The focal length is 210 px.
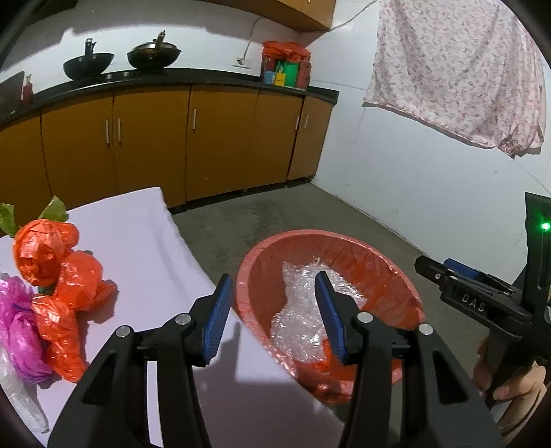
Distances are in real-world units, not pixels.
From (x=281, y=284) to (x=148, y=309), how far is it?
22.0 centimetres

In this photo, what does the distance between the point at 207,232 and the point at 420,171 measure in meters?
1.385

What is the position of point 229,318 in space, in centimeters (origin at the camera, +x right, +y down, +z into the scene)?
(-4.4, 9.0, 18.5)

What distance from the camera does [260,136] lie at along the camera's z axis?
123.3 centimetres

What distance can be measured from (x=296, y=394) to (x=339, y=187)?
1690 mm

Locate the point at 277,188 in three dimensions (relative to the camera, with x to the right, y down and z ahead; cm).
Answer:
(2.2, -27.9, 165.3)

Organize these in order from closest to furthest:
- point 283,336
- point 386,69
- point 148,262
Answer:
point 148,262 < point 283,336 < point 386,69

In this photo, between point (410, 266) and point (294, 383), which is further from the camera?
point (410, 266)

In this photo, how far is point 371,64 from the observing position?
1121 mm

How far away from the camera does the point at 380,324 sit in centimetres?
6.8

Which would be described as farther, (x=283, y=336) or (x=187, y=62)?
(x=187, y=62)

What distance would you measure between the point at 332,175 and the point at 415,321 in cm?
159.1

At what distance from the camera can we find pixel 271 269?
32.1 cm

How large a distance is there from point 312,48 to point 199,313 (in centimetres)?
212.3

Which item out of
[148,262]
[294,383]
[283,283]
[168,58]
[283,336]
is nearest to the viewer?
[294,383]

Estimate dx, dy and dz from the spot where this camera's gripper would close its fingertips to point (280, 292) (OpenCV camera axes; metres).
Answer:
(0.010, 0.082, 0.218)

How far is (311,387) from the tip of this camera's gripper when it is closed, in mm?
114

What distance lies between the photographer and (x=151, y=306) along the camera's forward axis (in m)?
0.184

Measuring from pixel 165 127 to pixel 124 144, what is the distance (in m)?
0.217

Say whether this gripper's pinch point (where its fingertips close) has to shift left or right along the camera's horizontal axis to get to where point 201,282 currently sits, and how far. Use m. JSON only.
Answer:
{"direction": "left", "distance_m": 0.078}

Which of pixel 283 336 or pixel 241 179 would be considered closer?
pixel 283 336

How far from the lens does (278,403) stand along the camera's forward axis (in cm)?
12.6

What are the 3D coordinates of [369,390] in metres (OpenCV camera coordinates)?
(0.026, 0.046, 0.041)

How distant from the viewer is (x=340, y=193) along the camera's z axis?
1692 mm

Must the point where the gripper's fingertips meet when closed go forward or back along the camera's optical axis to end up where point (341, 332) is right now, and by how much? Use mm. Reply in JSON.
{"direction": "back", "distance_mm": 60}

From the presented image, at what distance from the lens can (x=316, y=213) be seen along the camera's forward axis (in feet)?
4.706

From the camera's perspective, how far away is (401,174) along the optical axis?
1.256 m
